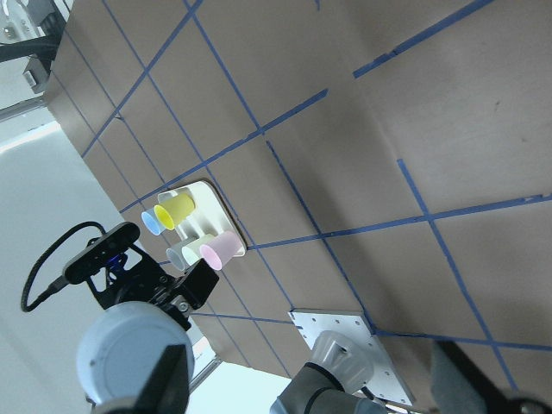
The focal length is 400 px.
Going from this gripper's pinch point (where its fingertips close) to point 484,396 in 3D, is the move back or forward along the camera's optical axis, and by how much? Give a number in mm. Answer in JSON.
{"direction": "back", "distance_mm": 50}

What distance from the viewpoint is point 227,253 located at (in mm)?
976

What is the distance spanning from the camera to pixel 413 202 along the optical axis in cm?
61.2

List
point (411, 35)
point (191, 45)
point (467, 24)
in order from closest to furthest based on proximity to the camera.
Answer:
point (467, 24) → point (411, 35) → point (191, 45)

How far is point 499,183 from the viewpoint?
51.0cm

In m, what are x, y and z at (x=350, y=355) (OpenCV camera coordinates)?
(0.161, 0.328, 0.885)

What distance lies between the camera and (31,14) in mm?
1221

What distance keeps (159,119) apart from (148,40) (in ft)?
0.634

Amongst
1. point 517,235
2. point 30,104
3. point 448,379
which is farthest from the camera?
point 30,104

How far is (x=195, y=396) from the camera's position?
67.83 inches

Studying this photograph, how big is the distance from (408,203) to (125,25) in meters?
0.697

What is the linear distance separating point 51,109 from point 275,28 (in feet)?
3.719

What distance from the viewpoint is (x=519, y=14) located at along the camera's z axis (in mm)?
406

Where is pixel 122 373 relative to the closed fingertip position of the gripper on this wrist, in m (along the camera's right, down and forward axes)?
(-0.134, 0.074, 0.156)

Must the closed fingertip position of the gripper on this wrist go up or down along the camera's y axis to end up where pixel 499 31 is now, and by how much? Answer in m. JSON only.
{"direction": "up", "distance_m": 0.245}

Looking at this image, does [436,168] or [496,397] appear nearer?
[496,397]

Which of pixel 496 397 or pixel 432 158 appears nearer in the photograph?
pixel 496 397

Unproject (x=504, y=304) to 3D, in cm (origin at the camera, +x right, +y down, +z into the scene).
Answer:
(34.1, 14.7, 60.0)

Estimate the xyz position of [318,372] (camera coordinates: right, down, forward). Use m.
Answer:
(0.088, 0.357, 0.867)

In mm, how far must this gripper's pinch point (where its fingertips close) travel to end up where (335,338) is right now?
799

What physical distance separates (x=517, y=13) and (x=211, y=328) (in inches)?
53.73

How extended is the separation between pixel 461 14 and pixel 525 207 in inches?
9.77

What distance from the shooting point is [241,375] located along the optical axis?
5.770 feet

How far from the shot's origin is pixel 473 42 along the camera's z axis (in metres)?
0.447

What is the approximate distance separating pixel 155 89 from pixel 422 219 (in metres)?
0.645

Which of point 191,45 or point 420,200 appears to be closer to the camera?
point 420,200

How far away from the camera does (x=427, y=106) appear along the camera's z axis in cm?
51.9
